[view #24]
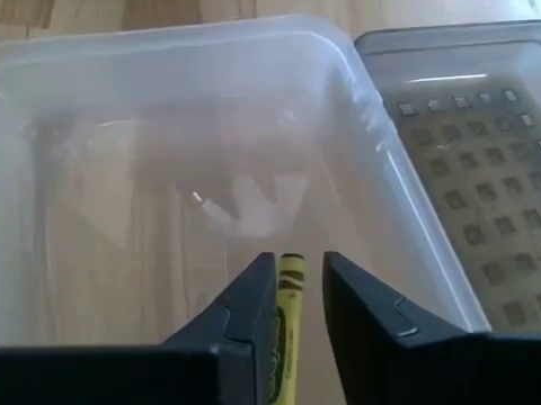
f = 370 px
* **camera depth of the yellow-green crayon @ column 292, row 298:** 0.125m.
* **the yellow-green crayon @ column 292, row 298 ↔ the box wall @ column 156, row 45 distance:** 0.106m.
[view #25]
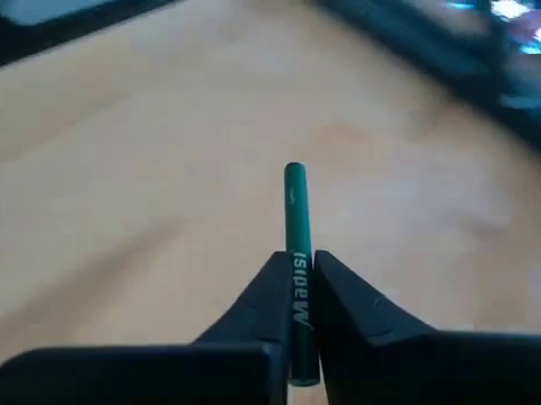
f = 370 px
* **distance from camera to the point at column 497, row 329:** 0.168m.
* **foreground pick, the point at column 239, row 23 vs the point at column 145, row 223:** The point at column 145, row 223.
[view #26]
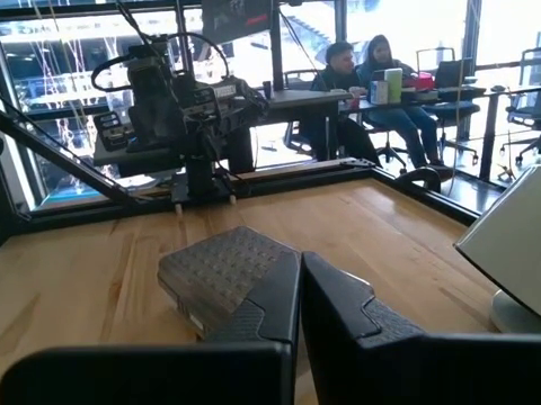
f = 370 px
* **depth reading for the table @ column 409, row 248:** 0.500m.
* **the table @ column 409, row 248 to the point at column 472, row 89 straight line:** 2.809m.
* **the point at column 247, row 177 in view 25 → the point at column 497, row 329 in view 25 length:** 0.135m.
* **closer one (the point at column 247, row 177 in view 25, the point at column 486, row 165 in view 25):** The point at column 247, row 177 in view 25.
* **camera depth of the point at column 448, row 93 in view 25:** 0.274m.
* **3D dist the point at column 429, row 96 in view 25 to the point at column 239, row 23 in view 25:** 0.144m.
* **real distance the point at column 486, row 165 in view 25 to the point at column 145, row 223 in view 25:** 0.211m.
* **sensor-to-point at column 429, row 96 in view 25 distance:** 0.264m.
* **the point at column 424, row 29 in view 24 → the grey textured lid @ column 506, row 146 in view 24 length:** 0.084m.
